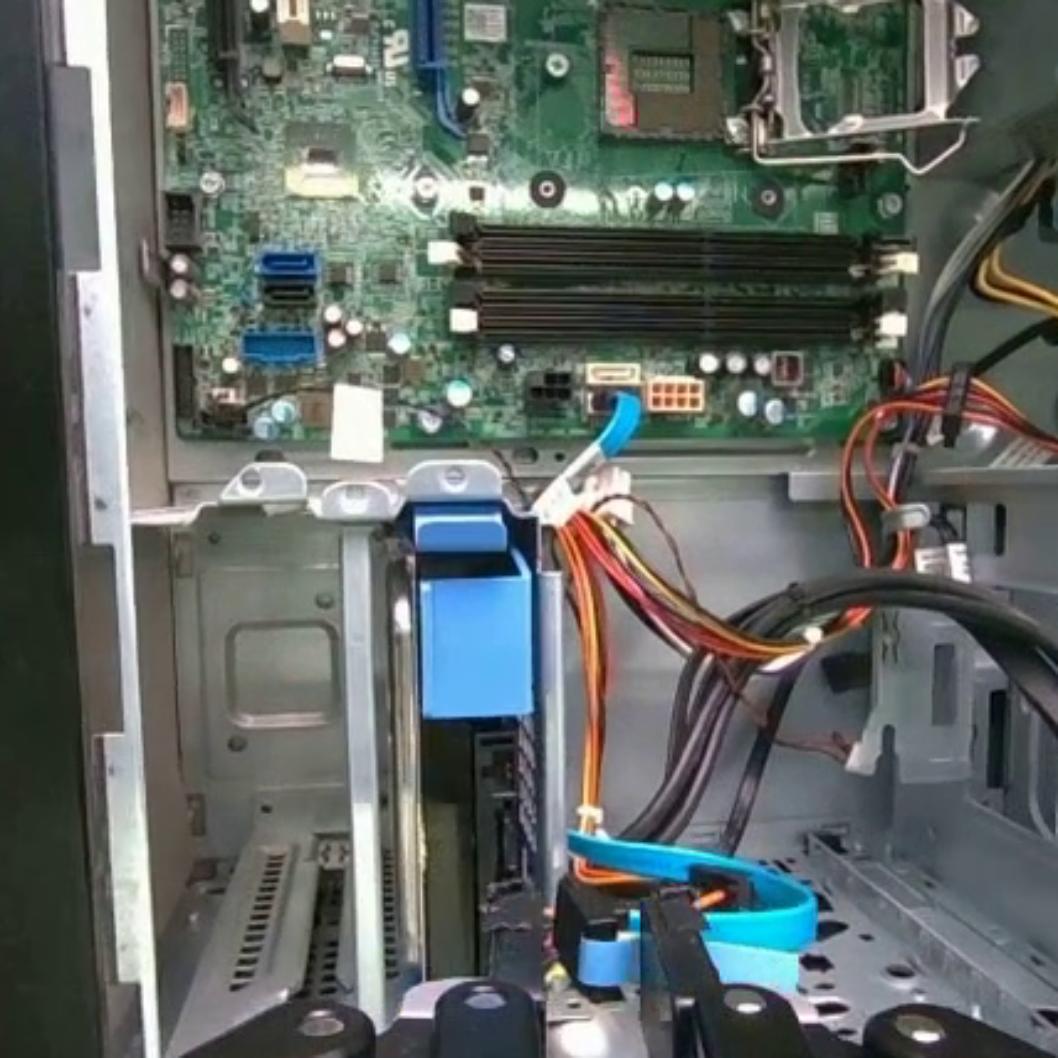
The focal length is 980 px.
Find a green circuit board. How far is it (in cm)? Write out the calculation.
Position in the image: (310, 144)
Edges: (166, 210), (903, 210)
Size in pixels = 903 − 166 = 737 px
Physical size ≈ 24.3 cm
Distance from the camera = focal length × physical size / size in pixels = 980 × 24.3 / 737 = 32.3 cm
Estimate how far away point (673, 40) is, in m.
0.318
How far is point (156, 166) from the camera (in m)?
0.299
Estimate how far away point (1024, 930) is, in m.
0.287
